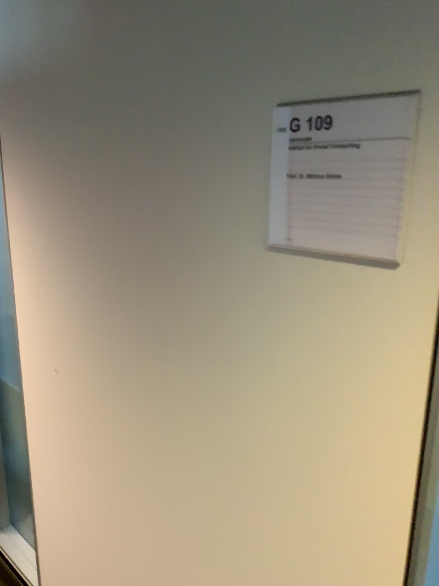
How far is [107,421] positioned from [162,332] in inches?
14.6

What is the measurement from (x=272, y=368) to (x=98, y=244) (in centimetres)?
54

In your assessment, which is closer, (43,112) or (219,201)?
(219,201)

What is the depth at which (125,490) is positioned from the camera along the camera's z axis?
4.05 ft

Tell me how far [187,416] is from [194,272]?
0.31 meters

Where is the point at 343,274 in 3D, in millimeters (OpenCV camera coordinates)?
(181, -17, 703)

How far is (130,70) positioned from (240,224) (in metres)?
0.40

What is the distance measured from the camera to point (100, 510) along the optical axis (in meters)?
1.35

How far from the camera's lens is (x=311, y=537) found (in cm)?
82

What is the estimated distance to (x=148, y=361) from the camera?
1.07m

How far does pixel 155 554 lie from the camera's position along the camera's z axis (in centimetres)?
118

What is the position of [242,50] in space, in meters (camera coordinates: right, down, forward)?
(0.04, -0.37, 0.76)

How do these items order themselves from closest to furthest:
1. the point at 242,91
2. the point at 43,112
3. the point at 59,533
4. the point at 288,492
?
the point at 242,91 < the point at 288,492 < the point at 43,112 < the point at 59,533

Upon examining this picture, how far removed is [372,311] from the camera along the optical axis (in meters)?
0.68

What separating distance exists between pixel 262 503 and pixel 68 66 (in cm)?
102

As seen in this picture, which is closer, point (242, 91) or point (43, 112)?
point (242, 91)

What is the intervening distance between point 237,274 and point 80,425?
0.77 meters

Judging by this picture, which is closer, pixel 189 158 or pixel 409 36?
pixel 409 36

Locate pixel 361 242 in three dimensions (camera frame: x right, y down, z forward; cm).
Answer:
(20, -6, 67)

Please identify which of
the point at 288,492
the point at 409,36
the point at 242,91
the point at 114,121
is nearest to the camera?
the point at 409,36

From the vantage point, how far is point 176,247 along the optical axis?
0.95 meters

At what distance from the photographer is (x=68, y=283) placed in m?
1.26

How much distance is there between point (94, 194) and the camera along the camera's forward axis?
1115 millimetres
